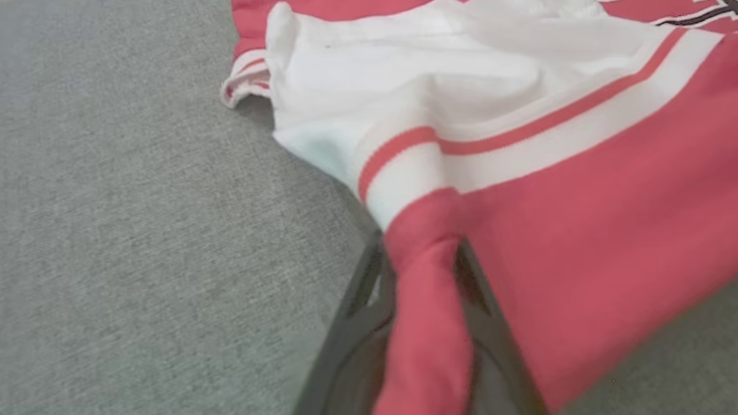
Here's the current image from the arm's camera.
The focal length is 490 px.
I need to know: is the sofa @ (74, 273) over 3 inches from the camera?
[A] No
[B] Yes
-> [B] Yes
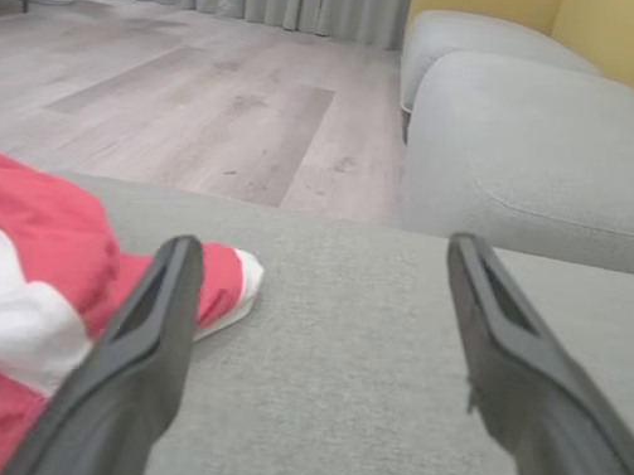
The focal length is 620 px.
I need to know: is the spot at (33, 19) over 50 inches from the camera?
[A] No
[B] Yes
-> [B] Yes
